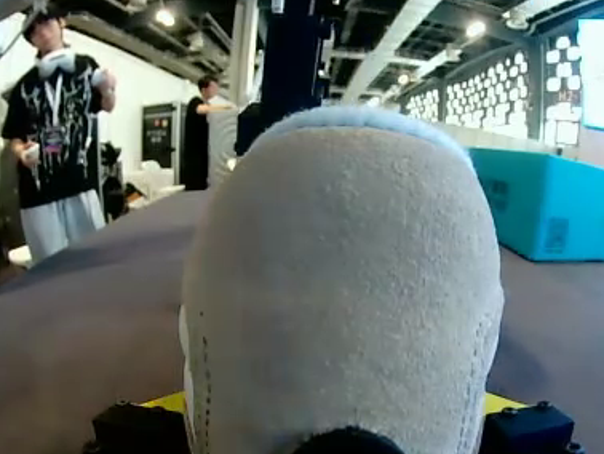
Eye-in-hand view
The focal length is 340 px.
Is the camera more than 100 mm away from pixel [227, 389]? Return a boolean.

false

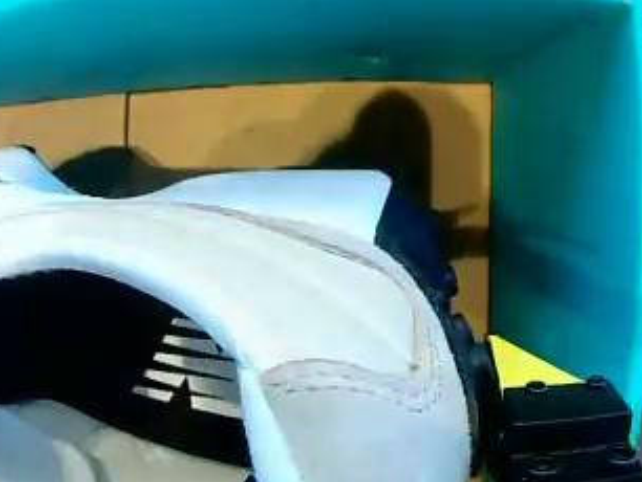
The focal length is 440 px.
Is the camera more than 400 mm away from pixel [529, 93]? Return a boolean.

false

